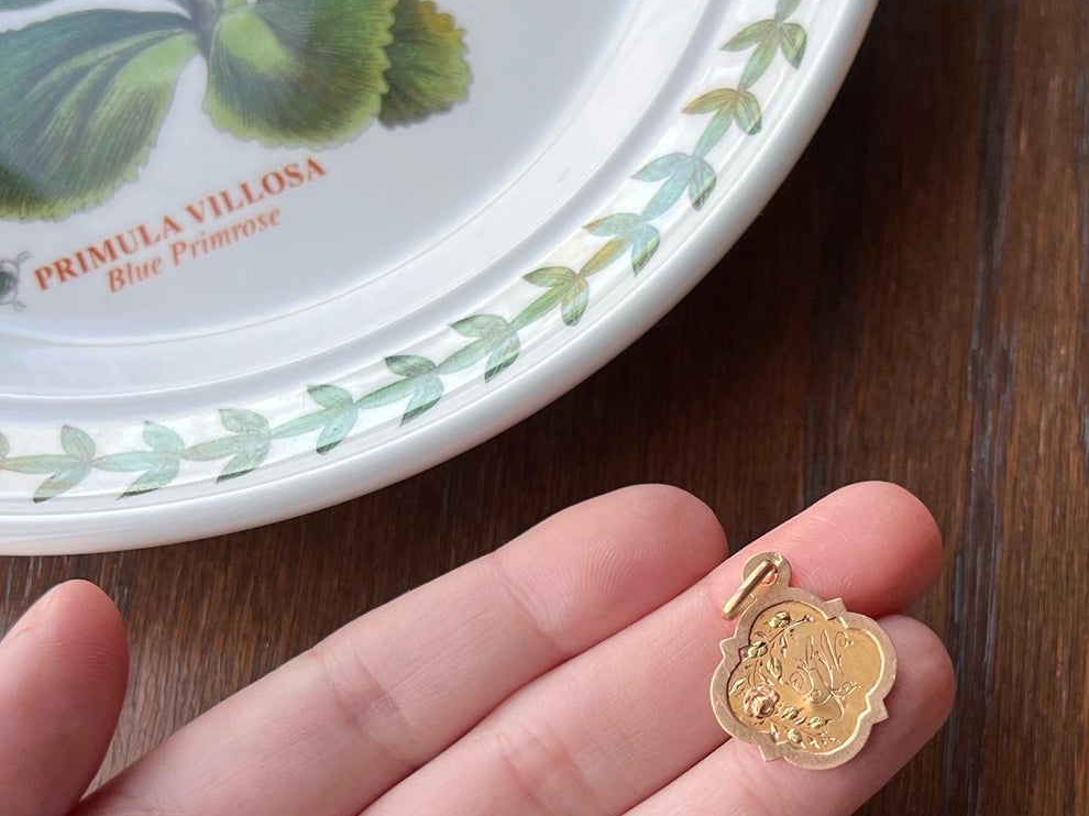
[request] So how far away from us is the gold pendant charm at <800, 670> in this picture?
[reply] Roughly 279 millimetres
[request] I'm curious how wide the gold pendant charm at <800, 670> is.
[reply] Roughly 22 millimetres
